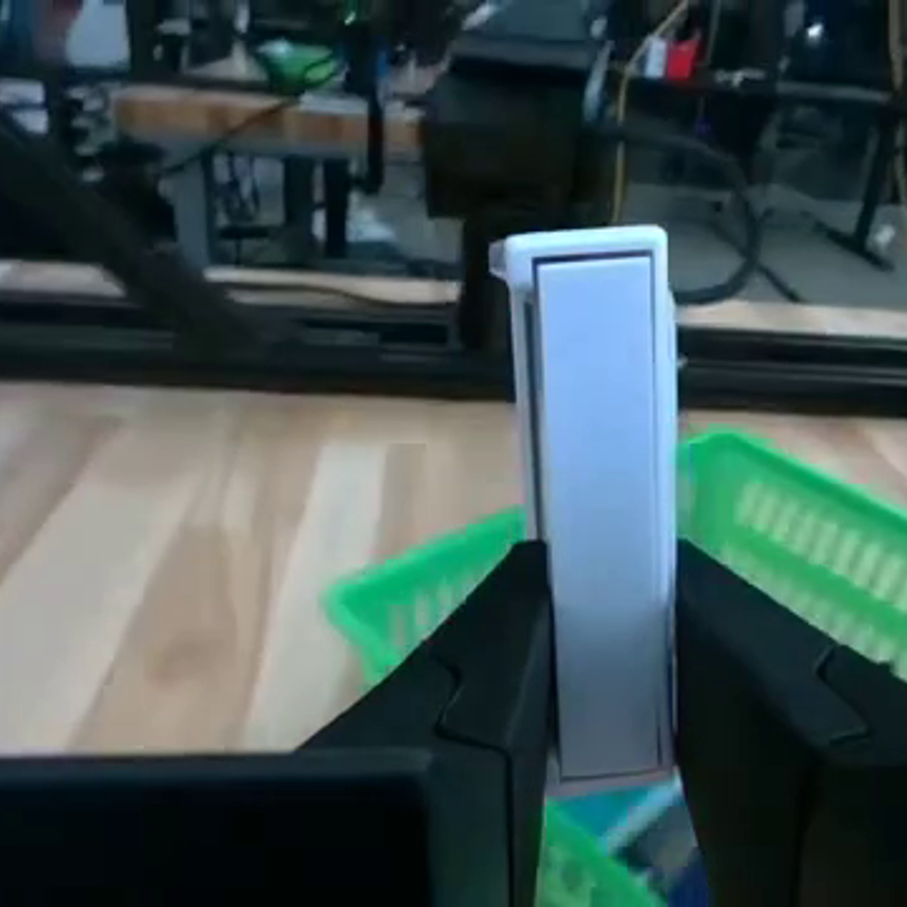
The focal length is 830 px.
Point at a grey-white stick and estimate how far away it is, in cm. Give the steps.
Location: (598, 454)
Opposite edges: (579, 230), (637, 779)
Apparent size = √((637 − 579)² + (779 − 230)²) = 552 px
Real size ≈ 6.0 cm
Depth = focal length × real size / apparent size = 830 × 6.0 / 552 = 9.0 cm
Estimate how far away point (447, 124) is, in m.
0.343
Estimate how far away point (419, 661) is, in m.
0.073
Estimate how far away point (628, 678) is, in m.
0.090
